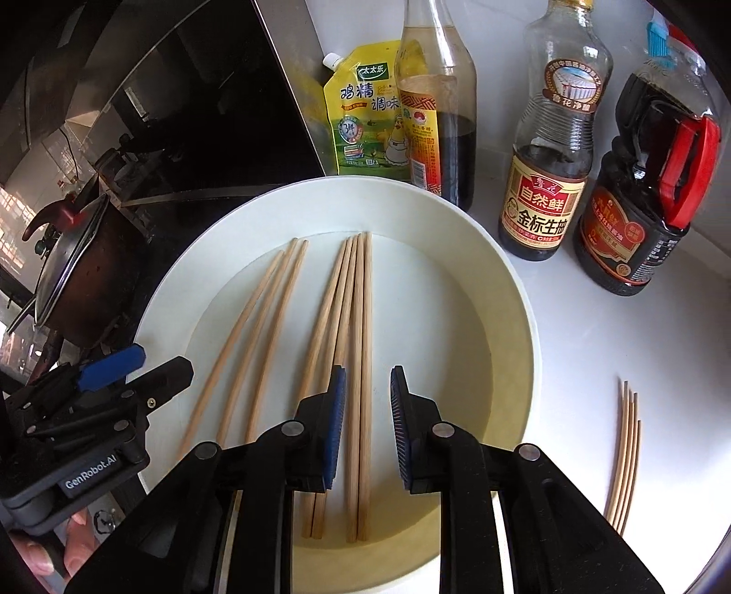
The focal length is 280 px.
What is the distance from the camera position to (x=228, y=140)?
29.4 centimetres

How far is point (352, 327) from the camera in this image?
206 millimetres

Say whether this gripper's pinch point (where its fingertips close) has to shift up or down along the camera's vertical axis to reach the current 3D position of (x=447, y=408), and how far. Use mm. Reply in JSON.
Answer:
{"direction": "down", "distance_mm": 25}

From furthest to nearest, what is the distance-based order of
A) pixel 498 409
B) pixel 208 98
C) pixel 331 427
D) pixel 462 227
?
pixel 208 98 → pixel 462 227 → pixel 498 409 → pixel 331 427

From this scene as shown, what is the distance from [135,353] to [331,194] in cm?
20.0

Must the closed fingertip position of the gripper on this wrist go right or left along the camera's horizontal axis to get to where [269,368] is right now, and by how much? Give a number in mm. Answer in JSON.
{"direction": "left", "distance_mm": 76}

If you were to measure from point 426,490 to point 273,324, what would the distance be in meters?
0.19

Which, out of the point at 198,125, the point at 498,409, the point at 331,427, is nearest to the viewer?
the point at 331,427

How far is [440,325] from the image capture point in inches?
7.63

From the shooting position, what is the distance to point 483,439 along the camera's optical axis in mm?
151

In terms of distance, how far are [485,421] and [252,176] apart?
16.16 inches

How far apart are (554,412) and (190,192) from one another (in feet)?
2.12

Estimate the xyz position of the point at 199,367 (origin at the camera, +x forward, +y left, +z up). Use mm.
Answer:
(217, 151, -51)

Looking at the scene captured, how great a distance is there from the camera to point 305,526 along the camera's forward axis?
14.1cm

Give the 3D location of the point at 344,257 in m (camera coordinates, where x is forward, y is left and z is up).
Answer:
(0.233, 0.019, 0.045)

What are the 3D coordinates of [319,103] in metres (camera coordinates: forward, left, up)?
(0.258, 0.055, 0.241)

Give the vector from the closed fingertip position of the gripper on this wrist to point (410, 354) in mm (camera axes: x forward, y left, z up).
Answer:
(59, -29, 7)

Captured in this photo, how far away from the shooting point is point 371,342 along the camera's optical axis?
0.644 ft

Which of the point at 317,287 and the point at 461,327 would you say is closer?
the point at 461,327

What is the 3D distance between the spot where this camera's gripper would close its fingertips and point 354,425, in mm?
54

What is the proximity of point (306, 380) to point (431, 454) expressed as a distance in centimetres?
13.2

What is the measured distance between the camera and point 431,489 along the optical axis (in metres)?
0.07

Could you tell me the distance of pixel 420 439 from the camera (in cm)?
7.6

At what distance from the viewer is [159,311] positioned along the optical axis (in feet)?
0.65

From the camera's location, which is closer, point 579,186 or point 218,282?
point 579,186

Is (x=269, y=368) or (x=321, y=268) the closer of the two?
(x=269, y=368)

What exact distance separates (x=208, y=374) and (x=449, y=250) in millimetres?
222
